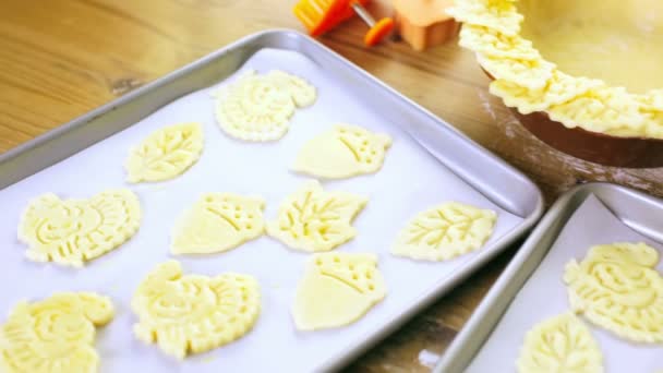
Prompt: How far is the raw cookie dough shape at x=194, y=309 from me, looking through this camera?
Options: 5.6 inches | 10.7 inches | 20.6 inches
Response: 20.6 inches

Prompt: Estimate the true distance between the raw cookie dough shape at x=194, y=309 and the acorn-shaped cookie at x=342, y=153.
Options: 5.3 inches | 2.8 inches
Response: 5.3 inches

Prompt: From the spot at pixel x=262, y=185, how far is the spot at pixel x=1, y=241?
Options: 8.3 inches | 2.7 inches | 5.7 inches | 3.9 inches
Response: 5.7 inches

